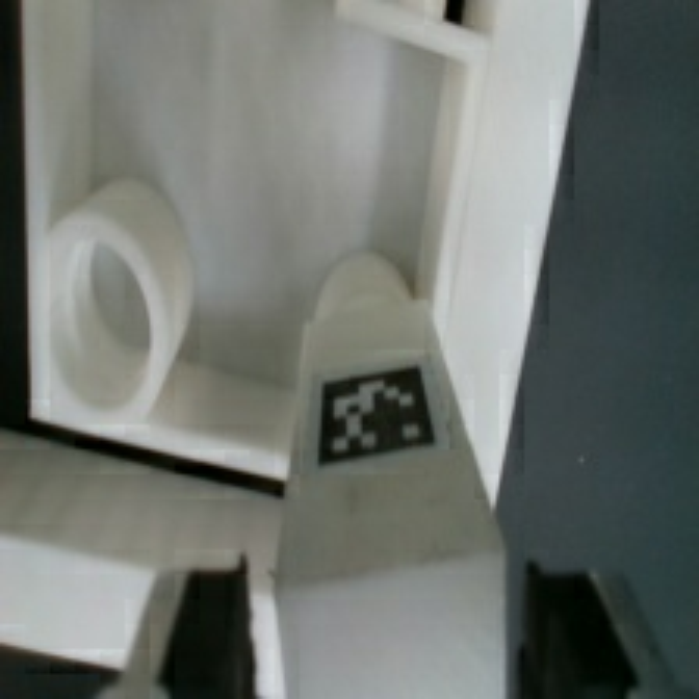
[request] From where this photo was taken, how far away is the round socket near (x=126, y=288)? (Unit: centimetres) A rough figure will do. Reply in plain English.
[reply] Roughly 15 centimeters.
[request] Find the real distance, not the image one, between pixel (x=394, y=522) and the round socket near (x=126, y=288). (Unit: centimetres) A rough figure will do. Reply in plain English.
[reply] I get 11 centimeters.
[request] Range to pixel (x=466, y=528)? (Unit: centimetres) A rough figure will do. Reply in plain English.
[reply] 7 centimeters.
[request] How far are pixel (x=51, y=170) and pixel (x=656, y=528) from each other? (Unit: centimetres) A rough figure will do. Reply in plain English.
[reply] approx 20 centimeters
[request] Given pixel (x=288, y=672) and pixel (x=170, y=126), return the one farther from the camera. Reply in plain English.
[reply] pixel (x=170, y=126)
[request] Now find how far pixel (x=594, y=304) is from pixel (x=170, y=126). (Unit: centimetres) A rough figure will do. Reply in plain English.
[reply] Roughly 13 centimeters in a straight line.
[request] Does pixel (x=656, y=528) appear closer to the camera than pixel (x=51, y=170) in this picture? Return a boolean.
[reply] false
